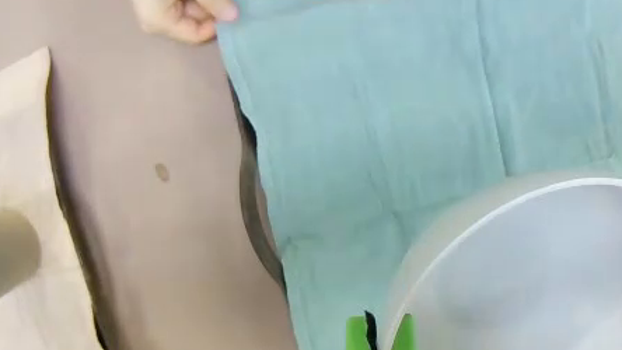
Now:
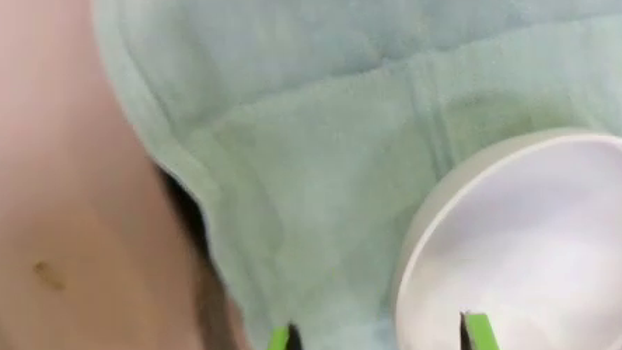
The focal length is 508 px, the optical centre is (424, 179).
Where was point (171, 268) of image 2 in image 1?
[230, 170]
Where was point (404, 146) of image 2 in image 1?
[345, 109]
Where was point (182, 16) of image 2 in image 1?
[252, 43]
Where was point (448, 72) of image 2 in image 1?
[366, 75]
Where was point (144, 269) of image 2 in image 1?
[216, 170]
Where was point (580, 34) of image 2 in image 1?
[434, 57]
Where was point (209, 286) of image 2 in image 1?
[248, 164]
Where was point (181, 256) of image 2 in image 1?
[236, 164]
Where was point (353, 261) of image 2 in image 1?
[320, 167]
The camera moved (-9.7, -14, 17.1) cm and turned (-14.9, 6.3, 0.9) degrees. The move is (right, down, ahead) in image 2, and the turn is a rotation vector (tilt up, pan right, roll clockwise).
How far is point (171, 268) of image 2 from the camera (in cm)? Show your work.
Match in image 1: (230, 170)
Lens distortion: too large to triangulate
Estimated depth ≈ 18.9 cm
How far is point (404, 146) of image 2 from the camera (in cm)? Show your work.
Match in image 1: (345, 109)
Lens distortion: small
With the camera's turn undone = (345, 109) rotated by (14.9, -6.3, -0.9) degrees = (276, -36)
Parallax in y = -36 - 146 = -182 px
Pixels from centre = -36 - 179 = -215 px
Depth = (focal length · move down - pixels from centre · move ahead) / parallax = (508 · (-14) - (-215) · 17.1) / (-182) = (-7112 - (-3676.5)) / (-182) = -3435.5 / (-182) = 18.9 cm
